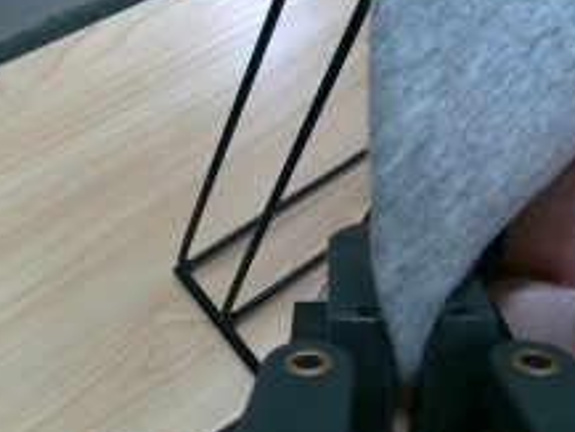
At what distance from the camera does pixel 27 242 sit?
245 mm

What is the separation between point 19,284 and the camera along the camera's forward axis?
23.4cm

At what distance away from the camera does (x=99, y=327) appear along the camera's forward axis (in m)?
0.223

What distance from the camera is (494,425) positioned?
0.072 m

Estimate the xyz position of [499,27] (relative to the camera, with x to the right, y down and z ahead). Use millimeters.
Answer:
(31, -27, 81)

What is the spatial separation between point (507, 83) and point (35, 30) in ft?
4.283

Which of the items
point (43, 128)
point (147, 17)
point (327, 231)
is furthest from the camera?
point (147, 17)

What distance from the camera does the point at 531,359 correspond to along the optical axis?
0.071 m

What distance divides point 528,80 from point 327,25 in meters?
0.258

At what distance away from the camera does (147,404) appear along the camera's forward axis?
20.6cm

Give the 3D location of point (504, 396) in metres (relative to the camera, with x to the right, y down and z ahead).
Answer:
(0.026, 0.021, 0.065)

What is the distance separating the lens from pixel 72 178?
0.264 m

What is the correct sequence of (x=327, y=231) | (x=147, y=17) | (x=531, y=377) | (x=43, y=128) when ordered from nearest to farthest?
(x=531, y=377) → (x=327, y=231) → (x=43, y=128) → (x=147, y=17)

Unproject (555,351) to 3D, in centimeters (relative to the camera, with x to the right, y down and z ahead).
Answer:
(3.4, 1.7, 7.0)

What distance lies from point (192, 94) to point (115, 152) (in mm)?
50

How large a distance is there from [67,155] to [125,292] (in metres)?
0.080

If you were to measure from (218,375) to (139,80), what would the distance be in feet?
0.535

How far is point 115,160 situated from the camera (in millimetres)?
271

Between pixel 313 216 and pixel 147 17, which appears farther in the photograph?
pixel 147 17

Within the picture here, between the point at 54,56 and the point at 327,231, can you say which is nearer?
the point at 327,231

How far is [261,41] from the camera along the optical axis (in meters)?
0.174

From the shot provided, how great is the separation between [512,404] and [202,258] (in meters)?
0.183

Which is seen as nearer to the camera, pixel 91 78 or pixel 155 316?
pixel 155 316
